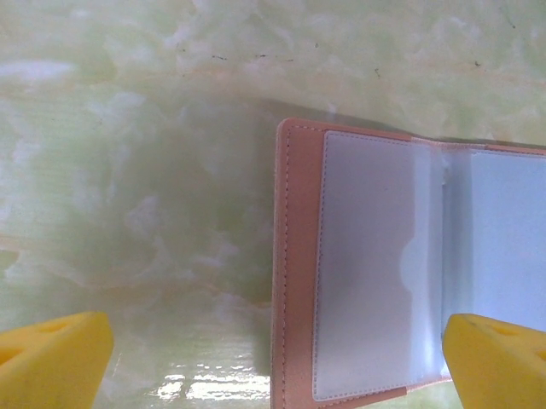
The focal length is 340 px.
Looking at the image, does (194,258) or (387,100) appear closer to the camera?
(194,258)

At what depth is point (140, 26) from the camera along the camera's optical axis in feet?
0.399

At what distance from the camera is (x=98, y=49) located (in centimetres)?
11.8

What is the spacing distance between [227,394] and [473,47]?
0.186 metres

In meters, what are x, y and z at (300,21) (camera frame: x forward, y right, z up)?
(0.136, 0.011, 0.075)

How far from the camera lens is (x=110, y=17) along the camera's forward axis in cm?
11.9

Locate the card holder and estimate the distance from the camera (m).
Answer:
[368, 263], 0.130 m

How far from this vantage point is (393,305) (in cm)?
13.3

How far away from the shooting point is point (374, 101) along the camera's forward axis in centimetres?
14.3

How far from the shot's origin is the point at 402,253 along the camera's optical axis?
0.135m

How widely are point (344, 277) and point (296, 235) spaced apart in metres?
0.025

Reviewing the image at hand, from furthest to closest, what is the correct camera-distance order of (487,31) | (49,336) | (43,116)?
(487,31)
(43,116)
(49,336)

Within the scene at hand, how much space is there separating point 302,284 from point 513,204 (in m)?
0.107

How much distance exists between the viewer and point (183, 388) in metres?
0.122

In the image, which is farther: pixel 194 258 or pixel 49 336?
pixel 194 258

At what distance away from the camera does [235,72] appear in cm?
13.0

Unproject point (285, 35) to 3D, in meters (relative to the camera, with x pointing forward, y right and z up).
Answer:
(0.135, 0.005, 0.068)

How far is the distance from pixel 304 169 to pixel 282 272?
3.9cm
